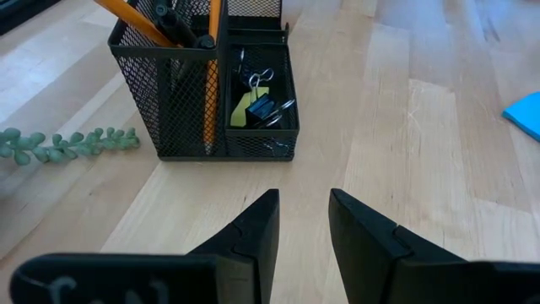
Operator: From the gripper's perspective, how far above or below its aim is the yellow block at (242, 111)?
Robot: Up 14 millimetres
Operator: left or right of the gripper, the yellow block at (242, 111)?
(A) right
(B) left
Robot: B
